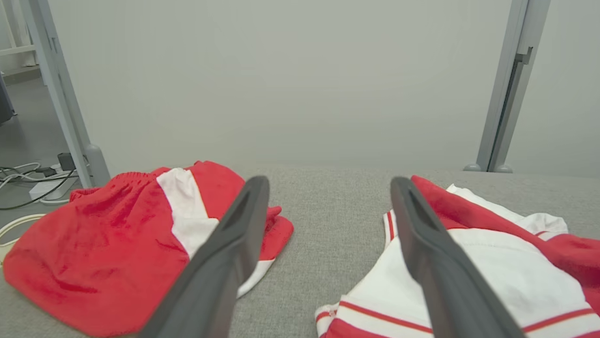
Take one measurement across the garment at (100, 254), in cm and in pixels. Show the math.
Physical size ≈ 14.6 cm
Edges: (56, 316), (164, 168)
Apparent size = √((164 - 56)² + (316 - 168)²) = 183 px
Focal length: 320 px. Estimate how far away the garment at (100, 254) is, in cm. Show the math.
Depth = focal length · physical size / apparent size = 320 · 14.6 / 183 = 25.5 cm
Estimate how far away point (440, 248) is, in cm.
7.5
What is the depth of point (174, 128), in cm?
75.4
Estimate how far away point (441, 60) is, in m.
0.634
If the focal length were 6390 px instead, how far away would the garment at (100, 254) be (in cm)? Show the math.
Depth = focal length · physical size / apparent size = 6390 · 14.6 / 183 = 509.8 cm
